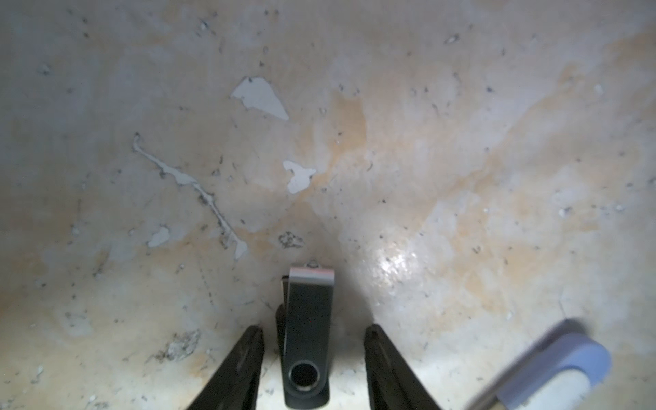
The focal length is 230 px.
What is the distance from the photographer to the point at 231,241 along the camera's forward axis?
0.291ft

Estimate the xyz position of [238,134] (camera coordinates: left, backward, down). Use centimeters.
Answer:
(2.9, -8.2, -2.4)

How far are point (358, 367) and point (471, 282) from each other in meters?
0.057

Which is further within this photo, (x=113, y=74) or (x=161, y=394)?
(x=161, y=394)

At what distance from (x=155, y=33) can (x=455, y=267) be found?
134 millimetres

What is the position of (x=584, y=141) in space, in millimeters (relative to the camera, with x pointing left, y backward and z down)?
(-95, -82, -22)

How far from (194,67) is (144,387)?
12.5 cm

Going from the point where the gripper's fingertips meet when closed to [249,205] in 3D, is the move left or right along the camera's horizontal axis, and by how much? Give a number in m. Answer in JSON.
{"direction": "left", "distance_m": 0.026}

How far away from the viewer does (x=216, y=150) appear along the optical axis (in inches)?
3.28

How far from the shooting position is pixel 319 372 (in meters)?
0.080

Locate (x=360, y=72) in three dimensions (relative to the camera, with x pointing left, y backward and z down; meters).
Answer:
(-0.014, -0.079, -0.043)

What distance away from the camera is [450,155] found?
83 mm

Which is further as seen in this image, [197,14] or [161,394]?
[161,394]

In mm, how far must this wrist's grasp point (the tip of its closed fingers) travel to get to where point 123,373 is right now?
85

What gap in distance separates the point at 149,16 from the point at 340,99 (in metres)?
0.068

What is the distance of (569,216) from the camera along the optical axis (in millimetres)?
86

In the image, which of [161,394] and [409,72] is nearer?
[409,72]

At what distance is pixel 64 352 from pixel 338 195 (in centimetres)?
13.1

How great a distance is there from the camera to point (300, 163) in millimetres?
84

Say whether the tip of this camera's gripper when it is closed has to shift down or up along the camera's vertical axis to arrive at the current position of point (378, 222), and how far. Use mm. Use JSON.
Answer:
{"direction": "up", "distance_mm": 45}

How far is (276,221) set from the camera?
0.286 feet

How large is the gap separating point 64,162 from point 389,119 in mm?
119

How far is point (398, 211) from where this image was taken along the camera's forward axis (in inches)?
3.40

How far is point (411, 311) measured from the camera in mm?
93

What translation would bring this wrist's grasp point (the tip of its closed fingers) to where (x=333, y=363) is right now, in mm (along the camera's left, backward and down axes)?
(-6, -2, 12)
